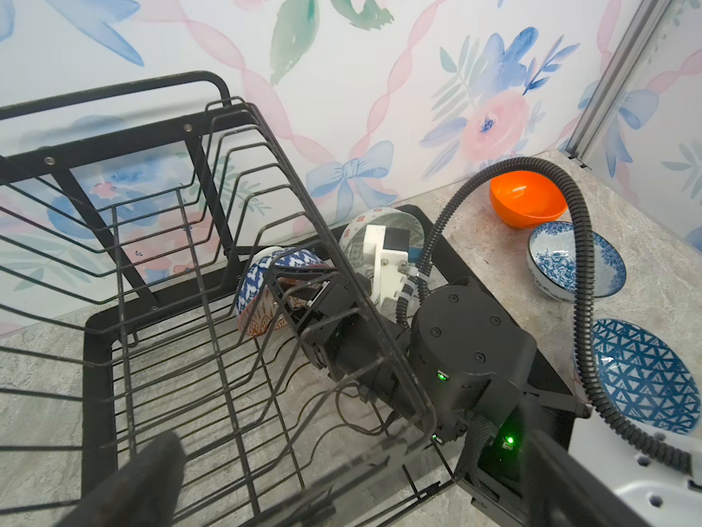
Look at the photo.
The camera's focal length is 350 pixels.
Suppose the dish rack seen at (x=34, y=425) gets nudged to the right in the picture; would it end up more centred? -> Yes
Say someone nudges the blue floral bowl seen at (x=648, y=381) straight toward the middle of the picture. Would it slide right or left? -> Left
